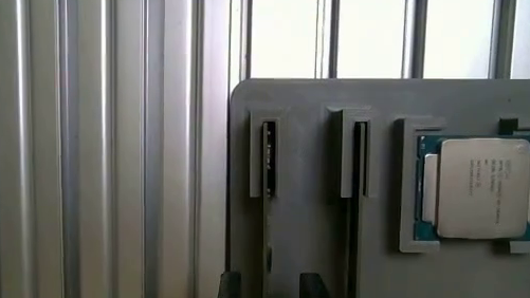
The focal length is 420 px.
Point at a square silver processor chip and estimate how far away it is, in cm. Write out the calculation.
Location: (483, 190)
Edges: (484, 138), (484, 238)
Size in the image = 238 - 138 = 100 px
True size: about 4.2 cm
Depth = focal length * true size / size in the image = 420 * 4.2 / 100 = 17.6 cm
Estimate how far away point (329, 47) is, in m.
0.19
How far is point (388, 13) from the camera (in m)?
0.19
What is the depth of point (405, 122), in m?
0.17
